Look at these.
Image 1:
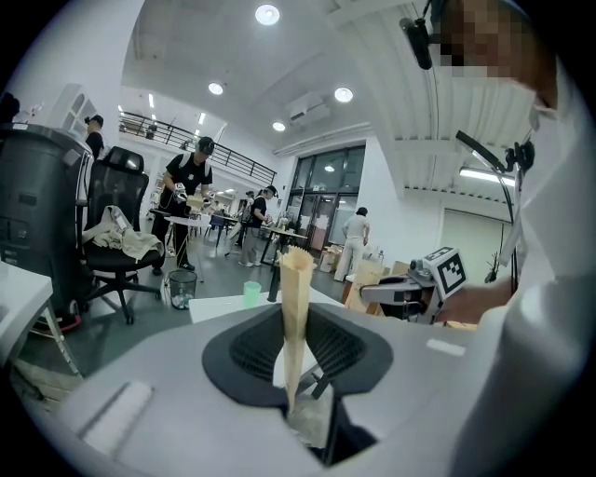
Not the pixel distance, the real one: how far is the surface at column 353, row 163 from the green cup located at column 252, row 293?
534 cm
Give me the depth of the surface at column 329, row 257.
347 cm
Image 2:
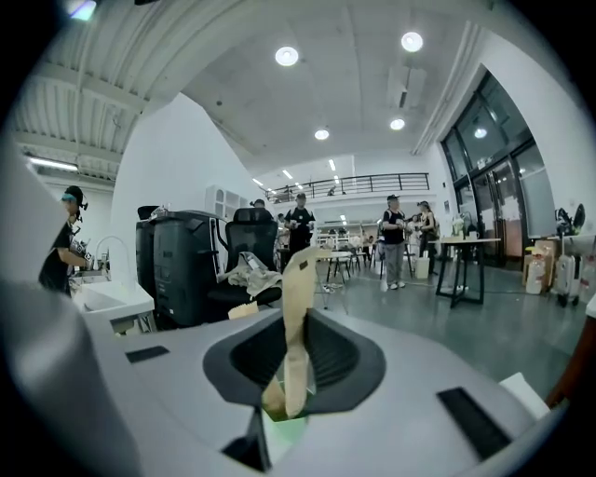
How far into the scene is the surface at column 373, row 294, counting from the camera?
187 cm
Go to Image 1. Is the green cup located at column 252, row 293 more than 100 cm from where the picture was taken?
No
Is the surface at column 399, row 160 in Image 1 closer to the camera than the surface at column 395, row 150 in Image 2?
Yes
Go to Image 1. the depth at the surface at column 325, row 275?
316 cm
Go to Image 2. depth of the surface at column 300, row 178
652 cm
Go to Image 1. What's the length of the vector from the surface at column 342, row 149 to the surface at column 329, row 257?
422 cm
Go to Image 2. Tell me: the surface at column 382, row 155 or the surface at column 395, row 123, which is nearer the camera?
The surface at column 395, row 123
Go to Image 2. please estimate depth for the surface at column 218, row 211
241 cm
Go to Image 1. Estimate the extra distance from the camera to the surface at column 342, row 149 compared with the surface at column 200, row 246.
212 cm
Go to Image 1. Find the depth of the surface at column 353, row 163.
448 cm
